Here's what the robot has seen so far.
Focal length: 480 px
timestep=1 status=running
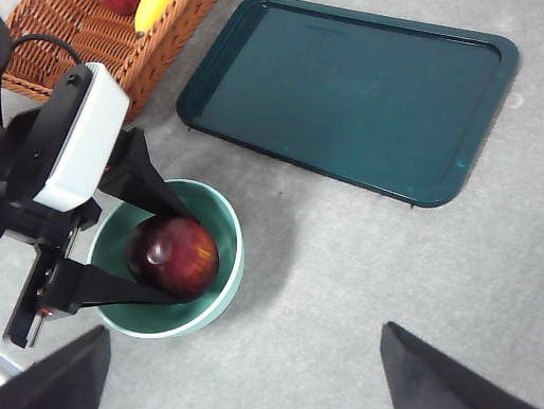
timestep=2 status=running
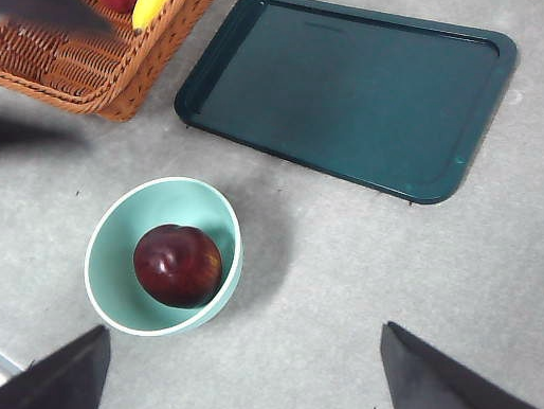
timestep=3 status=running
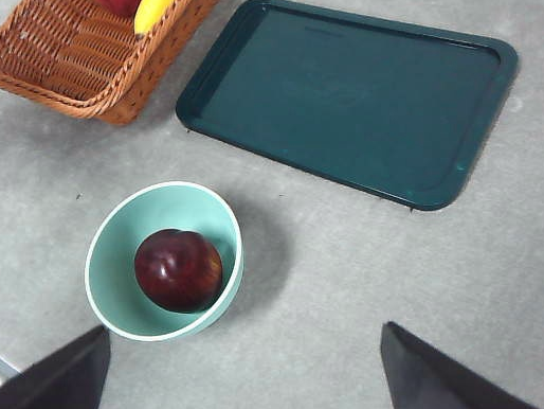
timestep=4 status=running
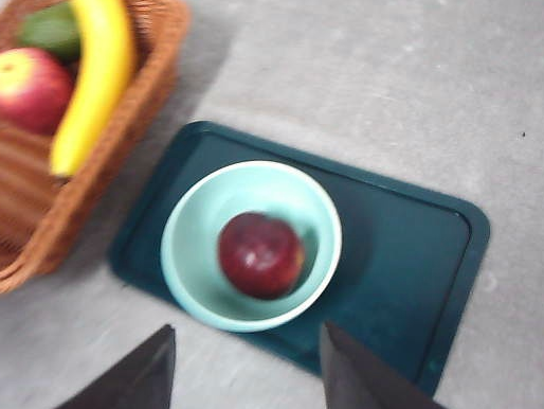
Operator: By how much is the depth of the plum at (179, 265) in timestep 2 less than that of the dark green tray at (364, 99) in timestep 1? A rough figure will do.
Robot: 80 mm.
